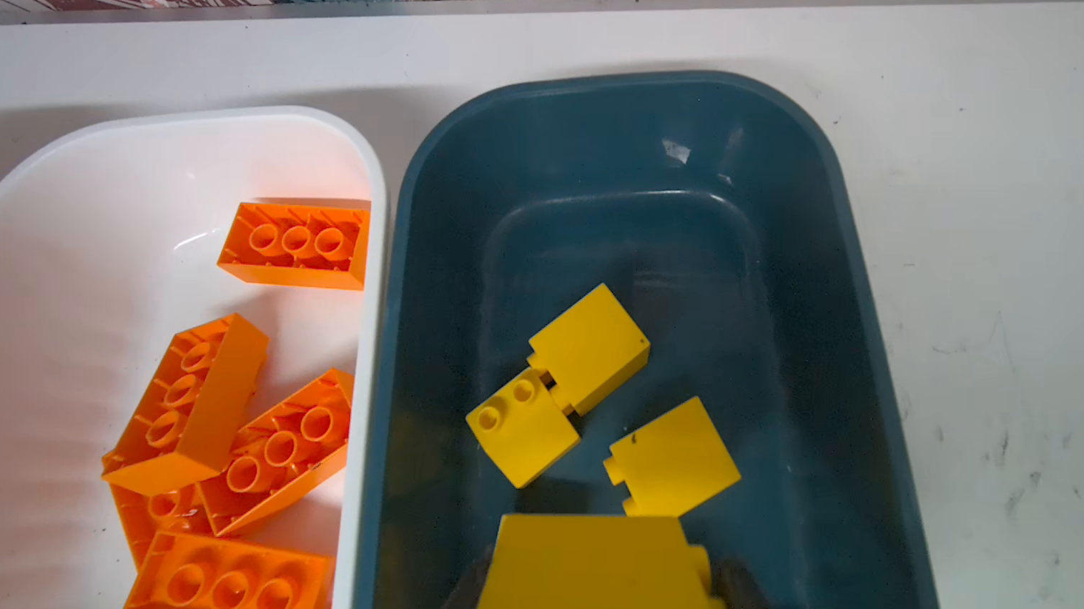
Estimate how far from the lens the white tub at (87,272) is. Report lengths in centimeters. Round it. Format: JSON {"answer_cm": 21}
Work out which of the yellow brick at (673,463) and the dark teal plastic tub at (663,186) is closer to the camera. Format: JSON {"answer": "yellow brick"}
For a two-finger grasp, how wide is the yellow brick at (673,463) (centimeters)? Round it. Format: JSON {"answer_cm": 4}
